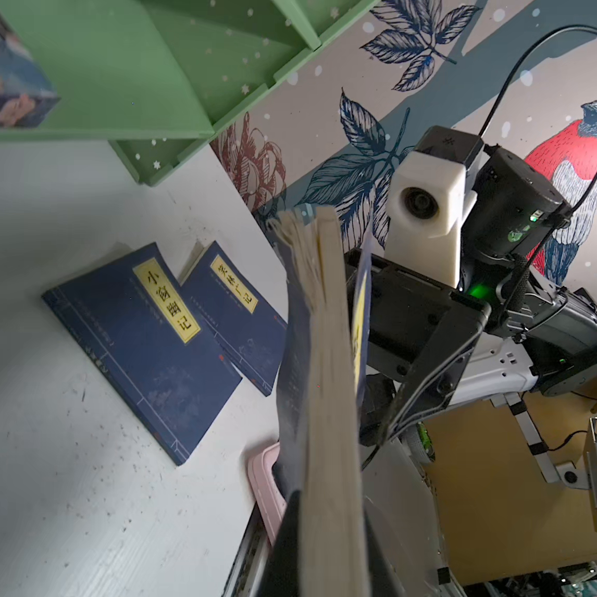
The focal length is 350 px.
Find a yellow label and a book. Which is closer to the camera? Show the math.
Yellow label: at (148, 270), depth: about 38.2 cm
Book: at (121, 307), depth: about 34.0 cm
Comparison: 34.0 < 38.2
Closer to the camera: book
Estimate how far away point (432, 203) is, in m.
0.185
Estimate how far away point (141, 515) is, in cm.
28.5
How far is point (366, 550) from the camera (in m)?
0.069
